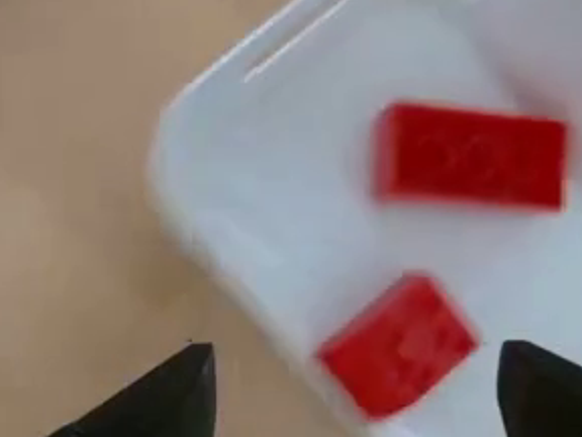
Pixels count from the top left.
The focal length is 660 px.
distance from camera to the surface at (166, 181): 22.3 cm
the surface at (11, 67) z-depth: 21.9 cm
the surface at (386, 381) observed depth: 21.0 cm
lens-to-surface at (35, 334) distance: 21.4 cm
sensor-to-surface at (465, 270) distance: 24.0 cm
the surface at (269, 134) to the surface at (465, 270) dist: 8.7 cm
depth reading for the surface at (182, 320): 22.4 cm
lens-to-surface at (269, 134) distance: 23.0 cm
